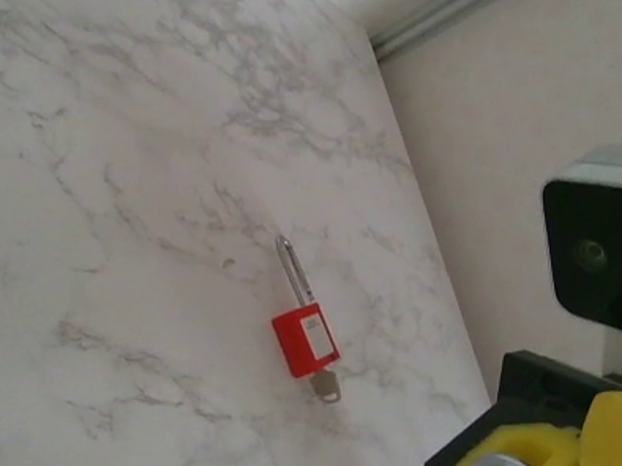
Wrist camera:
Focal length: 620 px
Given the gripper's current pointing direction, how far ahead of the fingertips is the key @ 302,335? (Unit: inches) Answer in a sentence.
In the pointing direction, the distance still to close between the jaws and the key @ 302,335 is 10.7 in.
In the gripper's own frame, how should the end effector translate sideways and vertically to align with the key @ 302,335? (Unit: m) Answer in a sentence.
The alignment correction needed for the key @ 302,335 in the end effector's frame is 0.020 m to the right and 0.205 m down.
